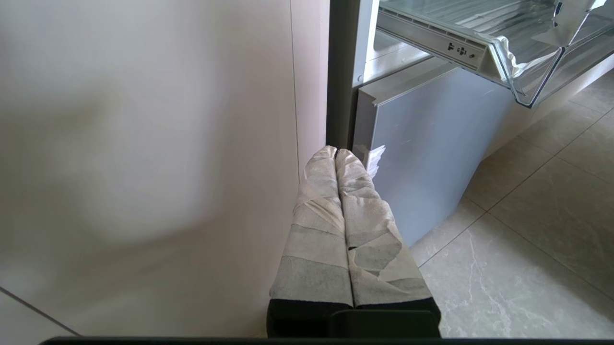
Question: Estimate the distance that separates the tiled floor seen at (527, 249) and the white cabinet panel seen at (143, 143). No need to be exact.
Answer: A string stretched from the tiled floor seen at (527, 249) to the white cabinet panel seen at (143, 143) would measure 1314 millimeters.

Question: How far does the camera sit from the white cabinet panel seen at (143, 143)? No need to be exact.
Answer: The z-distance from the camera to the white cabinet panel seen at (143, 143) is 390 millimeters.

Question: In this image, which is closer: the spot at (86, 275) or the spot at (454, 260)?
Answer: Of the two, the spot at (86, 275) and the spot at (454, 260), the one nearest the camera is the spot at (86, 275).

Question: Figure out the depth difference between the tiled floor seen at (527, 249) and the closer spot at (319, 121)
No need to be exact.
Answer: The range offset of the tiled floor seen at (527, 249) beyond the spot at (319, 121) is 586 millimeters.

Question: Can you tell me whether the spot at (30, 168) or the spot at (175, 155) is closer to the camera?
Answer: Comparing the spot at (30, 168) and the spot at (175, 155), the smaller distance from the camera belongs to the spot at (30, 168).

